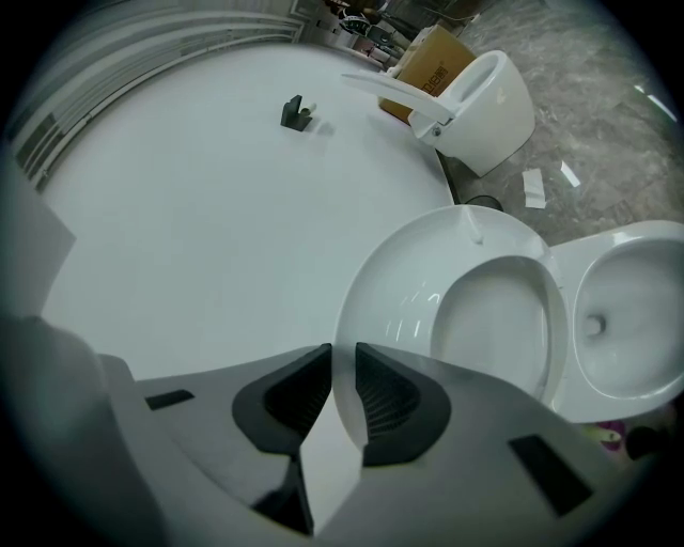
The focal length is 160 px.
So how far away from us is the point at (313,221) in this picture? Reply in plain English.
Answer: It's about 18.1 inches away.
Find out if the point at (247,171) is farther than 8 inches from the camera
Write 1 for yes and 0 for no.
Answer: 1
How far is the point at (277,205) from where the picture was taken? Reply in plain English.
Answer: Estimated at 17.0 inches.
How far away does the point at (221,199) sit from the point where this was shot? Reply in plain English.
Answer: 14.6 inches from the camera.
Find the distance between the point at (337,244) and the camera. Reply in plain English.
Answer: Maybe 18.5 inches.
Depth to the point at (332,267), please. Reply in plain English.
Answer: It's roughly 17.4 inches from the lens.
